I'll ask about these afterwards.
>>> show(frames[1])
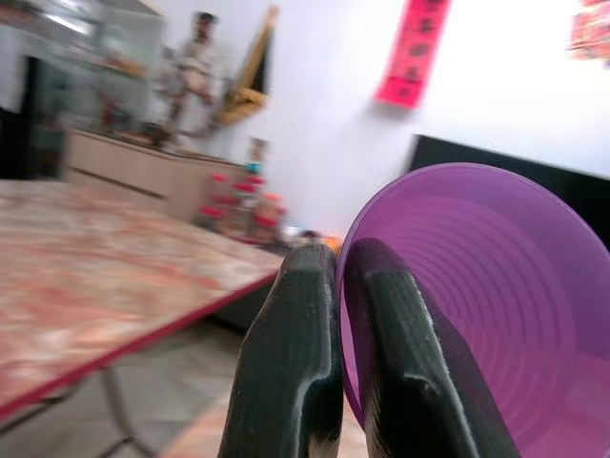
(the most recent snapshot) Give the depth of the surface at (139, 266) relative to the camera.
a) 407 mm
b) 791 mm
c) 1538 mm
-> b
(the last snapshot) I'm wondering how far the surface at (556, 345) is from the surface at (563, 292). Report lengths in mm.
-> 16 mm.
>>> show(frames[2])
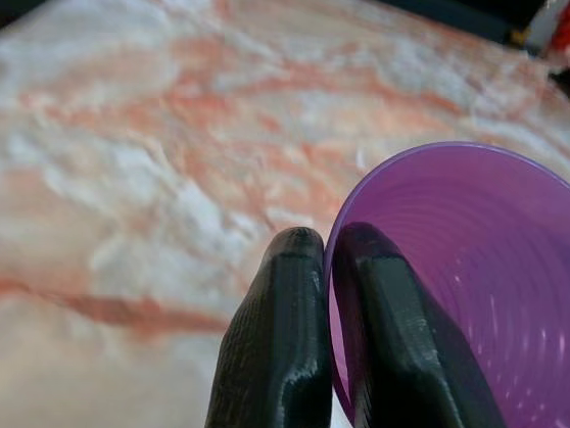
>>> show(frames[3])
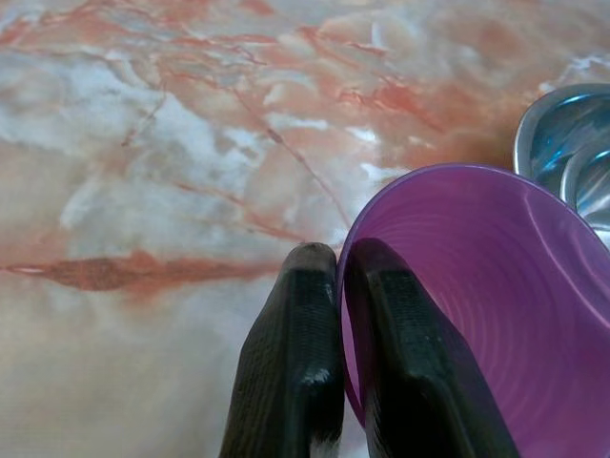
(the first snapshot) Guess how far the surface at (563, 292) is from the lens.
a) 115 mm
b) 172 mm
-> a
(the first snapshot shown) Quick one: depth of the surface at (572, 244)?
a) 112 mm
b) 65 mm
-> a
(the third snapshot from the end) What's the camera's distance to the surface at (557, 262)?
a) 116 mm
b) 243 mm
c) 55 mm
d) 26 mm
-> a
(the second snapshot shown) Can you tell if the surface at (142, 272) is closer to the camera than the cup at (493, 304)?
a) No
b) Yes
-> a
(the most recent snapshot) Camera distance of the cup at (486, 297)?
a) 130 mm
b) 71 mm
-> a
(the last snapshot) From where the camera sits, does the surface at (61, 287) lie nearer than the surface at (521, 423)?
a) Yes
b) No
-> b
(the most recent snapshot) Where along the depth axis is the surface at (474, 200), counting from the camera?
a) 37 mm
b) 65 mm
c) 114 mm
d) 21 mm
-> c
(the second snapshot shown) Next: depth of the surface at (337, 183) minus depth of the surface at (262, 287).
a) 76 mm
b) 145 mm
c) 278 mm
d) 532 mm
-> c
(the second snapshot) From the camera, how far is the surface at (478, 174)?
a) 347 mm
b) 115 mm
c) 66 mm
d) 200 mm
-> b
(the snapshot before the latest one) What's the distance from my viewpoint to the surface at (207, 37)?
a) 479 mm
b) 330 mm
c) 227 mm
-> a
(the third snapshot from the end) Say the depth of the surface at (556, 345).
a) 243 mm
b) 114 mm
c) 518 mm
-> b
